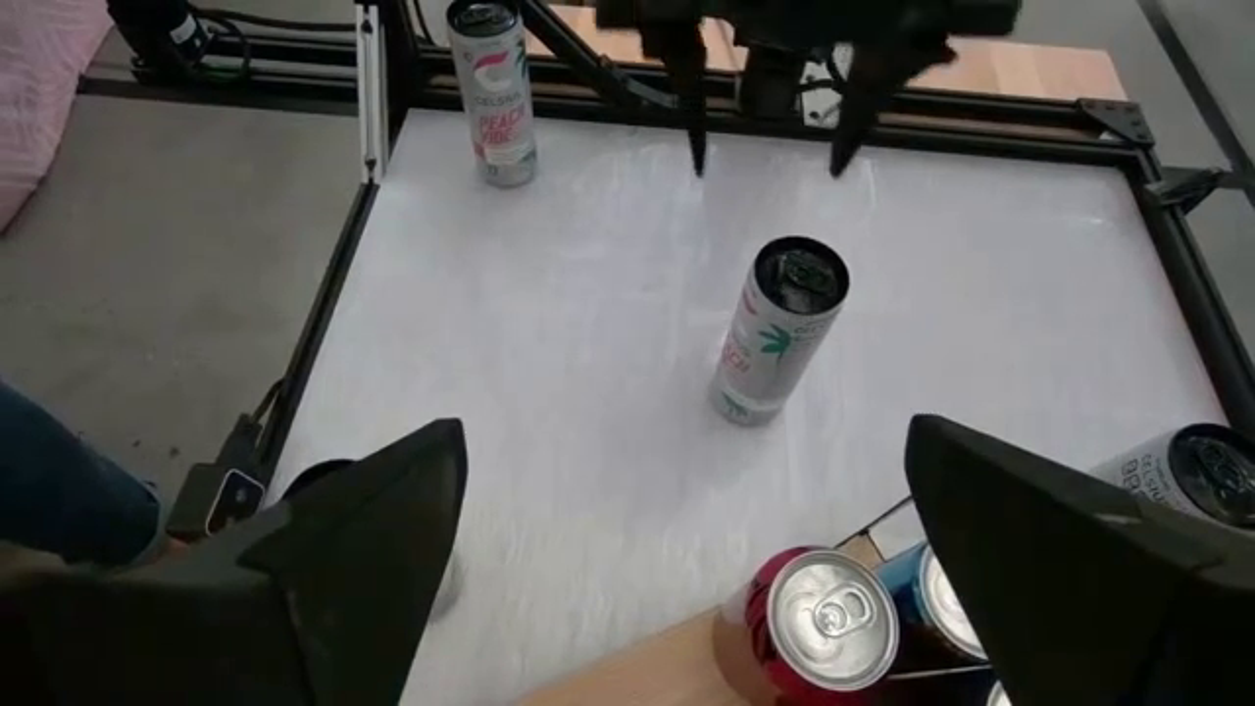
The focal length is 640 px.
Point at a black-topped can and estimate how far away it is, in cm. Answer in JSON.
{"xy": [1187, 469], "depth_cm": 31.2}
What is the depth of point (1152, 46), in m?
2.15
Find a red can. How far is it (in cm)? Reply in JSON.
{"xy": [808, 620], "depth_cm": 26.2}
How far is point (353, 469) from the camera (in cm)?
8.4
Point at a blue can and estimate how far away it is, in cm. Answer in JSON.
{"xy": [938, 646], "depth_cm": 25.6}
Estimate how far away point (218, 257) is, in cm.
155.5
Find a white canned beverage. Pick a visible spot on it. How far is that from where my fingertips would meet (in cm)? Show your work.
Where the fingertips would meet: at (687, 459), depth ~ 10.9 cm
White canned beverage: at (795, 291), depth ~ 35.6 cm
Ahead = object depth - fingertip depth = 35.6 - 10.9 = 24.7 cm
Right of the fingertips ~ 8.4 cm
Down from the fingertips ~ -5.1 cm
Distance = sqrt(ahead**2 + right**2 + down**2) = sqrt(24.7**2 + 8.4**2 + (-5.1)**2) = 26.6 cm
